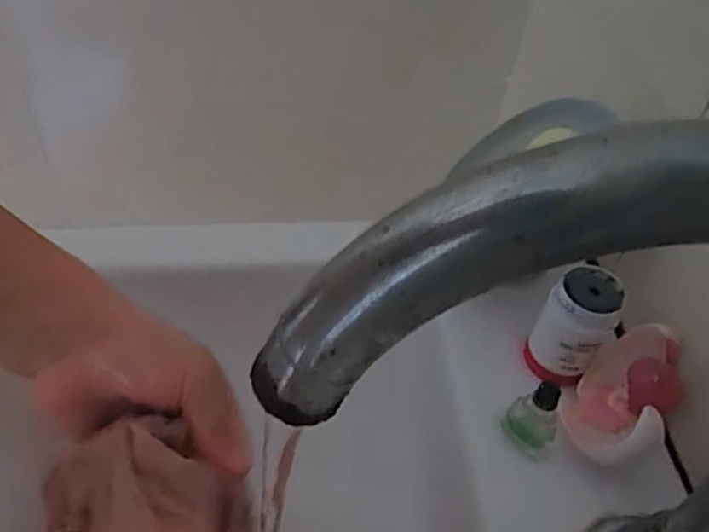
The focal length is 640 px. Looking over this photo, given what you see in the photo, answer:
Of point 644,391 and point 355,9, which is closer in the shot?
point 644,391

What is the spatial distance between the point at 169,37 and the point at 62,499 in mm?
368

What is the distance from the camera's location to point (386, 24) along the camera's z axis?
53.0 centimetres

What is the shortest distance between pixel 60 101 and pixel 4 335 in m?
0.321

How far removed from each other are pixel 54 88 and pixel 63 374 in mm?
332

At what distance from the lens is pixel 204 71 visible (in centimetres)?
56.1

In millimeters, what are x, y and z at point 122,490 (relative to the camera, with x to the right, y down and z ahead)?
(-105, 102, 292)

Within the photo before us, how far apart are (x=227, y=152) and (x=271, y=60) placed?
102 mm

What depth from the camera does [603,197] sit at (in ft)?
0.374

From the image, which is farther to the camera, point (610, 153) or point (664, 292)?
point (664, 292)

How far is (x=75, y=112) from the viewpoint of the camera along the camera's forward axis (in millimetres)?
567

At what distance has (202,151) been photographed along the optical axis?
2.006 ft

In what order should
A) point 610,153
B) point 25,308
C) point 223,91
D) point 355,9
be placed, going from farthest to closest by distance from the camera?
point 223,91 → point 355,9 → point 25,308 → point 610,153

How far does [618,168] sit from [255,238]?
12.80 inches

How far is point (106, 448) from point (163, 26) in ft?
1.160

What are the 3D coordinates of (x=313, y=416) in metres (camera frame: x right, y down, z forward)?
(-0.010, 0.035, 0.150)

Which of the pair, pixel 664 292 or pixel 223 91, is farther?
pixel 223 91

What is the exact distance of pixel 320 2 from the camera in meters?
0.515

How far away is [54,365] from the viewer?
12.25 inches

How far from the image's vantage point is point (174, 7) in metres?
0.508

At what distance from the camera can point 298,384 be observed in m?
0.142

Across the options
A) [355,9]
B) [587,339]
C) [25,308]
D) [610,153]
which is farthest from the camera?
[355,9]

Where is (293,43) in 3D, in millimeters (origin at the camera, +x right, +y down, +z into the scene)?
(-52, -188, 544)
